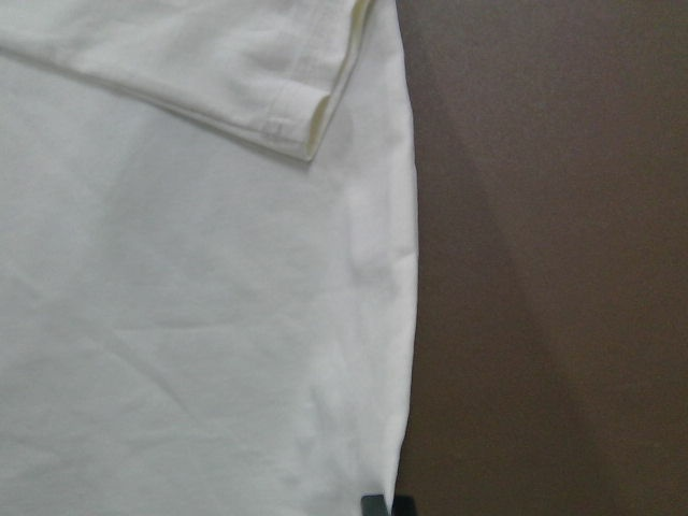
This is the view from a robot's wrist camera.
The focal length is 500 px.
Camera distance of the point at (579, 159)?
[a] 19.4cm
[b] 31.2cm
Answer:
a
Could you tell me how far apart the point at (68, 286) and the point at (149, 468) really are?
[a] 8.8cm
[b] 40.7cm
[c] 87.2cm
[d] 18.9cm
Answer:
a
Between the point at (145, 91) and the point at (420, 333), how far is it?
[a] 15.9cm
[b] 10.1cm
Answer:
a
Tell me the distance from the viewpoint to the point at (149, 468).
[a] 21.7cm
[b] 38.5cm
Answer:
a
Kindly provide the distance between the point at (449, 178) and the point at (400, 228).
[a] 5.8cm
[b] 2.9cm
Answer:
b
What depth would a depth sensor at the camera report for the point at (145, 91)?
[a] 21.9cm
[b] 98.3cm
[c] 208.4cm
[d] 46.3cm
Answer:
a
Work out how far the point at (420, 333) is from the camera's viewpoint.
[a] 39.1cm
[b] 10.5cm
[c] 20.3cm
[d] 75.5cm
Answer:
c
